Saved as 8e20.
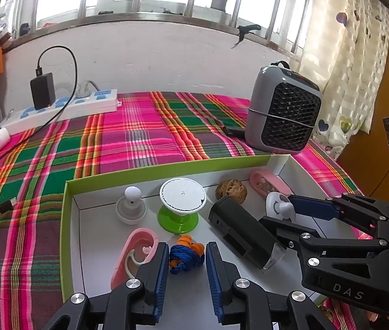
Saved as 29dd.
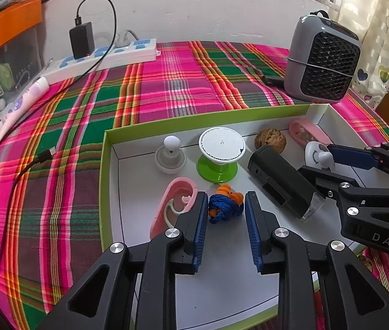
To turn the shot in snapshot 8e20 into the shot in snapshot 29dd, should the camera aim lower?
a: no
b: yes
b
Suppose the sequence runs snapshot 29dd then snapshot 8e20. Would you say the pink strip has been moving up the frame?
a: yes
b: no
b
